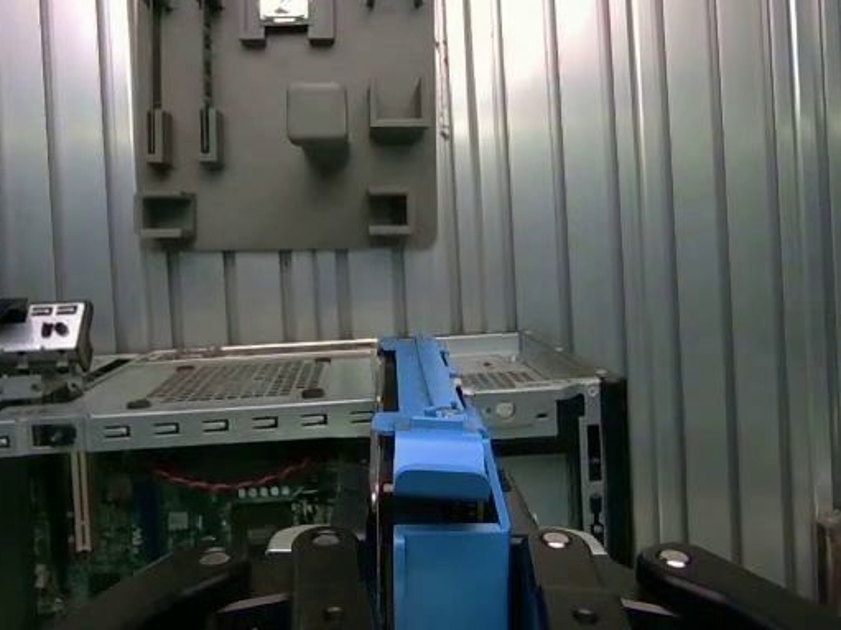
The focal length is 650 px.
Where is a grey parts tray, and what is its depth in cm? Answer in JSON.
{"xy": [287, 50], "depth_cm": 45.5}
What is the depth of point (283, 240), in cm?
45.9
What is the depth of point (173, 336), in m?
0.46
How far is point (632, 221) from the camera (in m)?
0.47
